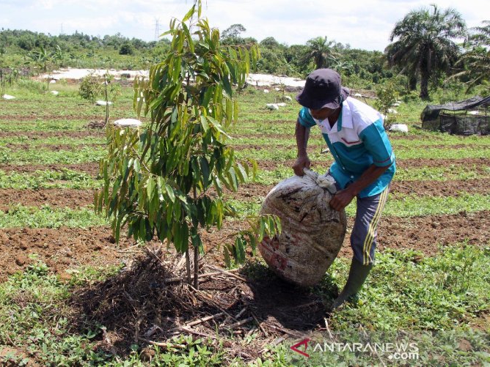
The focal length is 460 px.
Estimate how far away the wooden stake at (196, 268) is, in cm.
361.5
